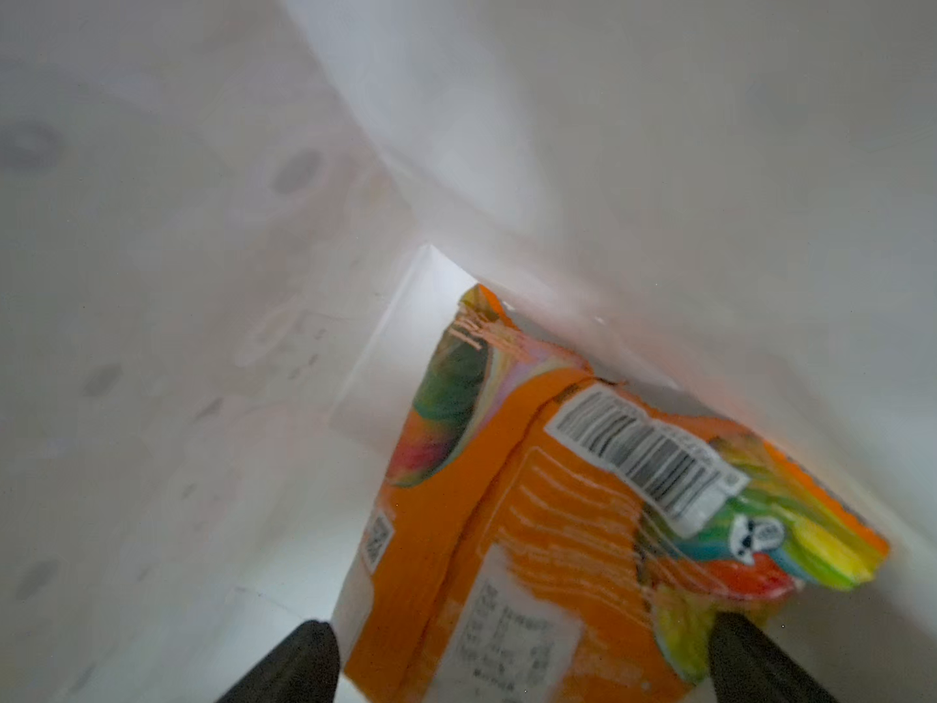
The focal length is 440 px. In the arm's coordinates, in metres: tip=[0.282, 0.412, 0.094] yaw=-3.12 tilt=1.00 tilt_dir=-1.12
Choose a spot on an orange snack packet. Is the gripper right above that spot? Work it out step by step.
Orange snack packet: at (547, 623)
Going straight down, the gripper lands at: (519, 637)
Offset right in the picture: about 0.009 m
Offset up in the picture: about 0.003 m
Picture right, in the arm's axes = (cos(yaw), sin(yaw)) = (cos(-3.12), sin(-3.12)) = (-1.000, -0.022)
Picture up, in the arm's axes = (-sin(yaw), cos(yaw)) = (0.022, -1.000)
Move = offset right * picture right + offset up * picture up = 0.009 * (-1.000, -0.022) + 0.003 * (0.022, -1.000) = (-0.009, -0.003) m
Goal = tip + move = (0.282, 0.412) + (-0.009, -0.003) = (0.273, 0.409) m
Distance to move = sqrt((-0.009)^2 + (-0.003)^2) = 0.009 m
Lined up (within 0.02 m)? 0.009 < 0.02, so yes
